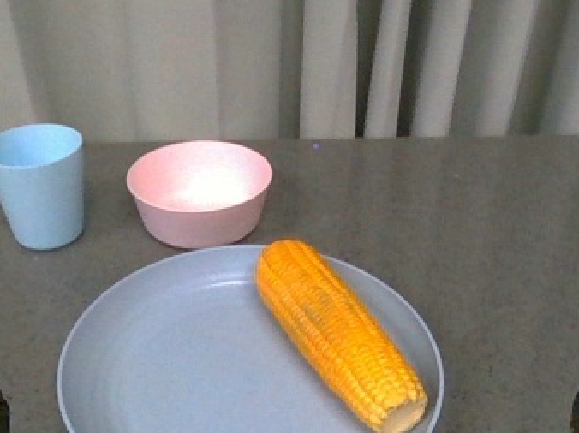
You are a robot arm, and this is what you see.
**If the arm on the image's right takes whichever of the two is further right, which does it take, the corn or the blue cup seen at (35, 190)?**
the corn

**Which of the blue cup or the corn leaves more empty space between itself and the top of the image?**
the corn

**From the camera, which is not to the right of the other, the corn or the blue cup?**
the blue cup

**To hold on to the plate seen at (191, 403) for as long as possible while panning, which way should the camera go, left or right?**
left

**With the camera turning leftward, would whatever is at the centre of the current view leave the shot earlier or later than the plate seen at (191, 403)?**
earlier

